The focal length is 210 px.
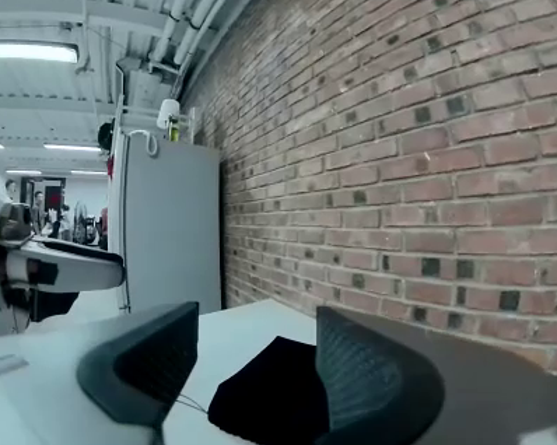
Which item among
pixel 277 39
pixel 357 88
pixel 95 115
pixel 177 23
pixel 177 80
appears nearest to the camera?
pixel 357 88

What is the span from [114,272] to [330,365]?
0.205m

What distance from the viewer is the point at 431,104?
39.6 centimetres

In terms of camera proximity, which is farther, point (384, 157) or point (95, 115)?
point (95, 115)

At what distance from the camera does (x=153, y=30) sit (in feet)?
3.759

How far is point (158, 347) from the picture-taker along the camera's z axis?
64 mm

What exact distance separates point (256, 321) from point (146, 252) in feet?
1.977

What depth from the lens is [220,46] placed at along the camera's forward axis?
50.30 inches

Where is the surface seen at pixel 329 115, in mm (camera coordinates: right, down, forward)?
(169, -339, 622)

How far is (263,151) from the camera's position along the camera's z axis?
0.901 meters

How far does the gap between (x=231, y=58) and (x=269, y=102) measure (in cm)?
65.5

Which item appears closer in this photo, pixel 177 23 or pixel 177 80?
pixel 177 23

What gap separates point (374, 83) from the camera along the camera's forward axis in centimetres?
49.4

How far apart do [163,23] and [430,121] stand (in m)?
2.062

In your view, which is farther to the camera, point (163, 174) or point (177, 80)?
point (177, 80)

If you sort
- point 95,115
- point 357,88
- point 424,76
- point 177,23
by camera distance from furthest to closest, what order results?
point 95,115, point 177,23, point 357,88, point 424,76

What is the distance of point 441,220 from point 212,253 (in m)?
1.014

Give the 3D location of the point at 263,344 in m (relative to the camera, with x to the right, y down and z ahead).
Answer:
(-0.036, 0.342, 0.550)

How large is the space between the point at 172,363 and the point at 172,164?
105.2 centimetres

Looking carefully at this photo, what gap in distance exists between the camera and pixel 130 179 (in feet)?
2.671

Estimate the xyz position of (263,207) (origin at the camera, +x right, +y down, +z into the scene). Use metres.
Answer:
(-0.064, -0.064, 0.923)

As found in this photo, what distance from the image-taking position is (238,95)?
1062 mm

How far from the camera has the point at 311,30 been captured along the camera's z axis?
629 mm
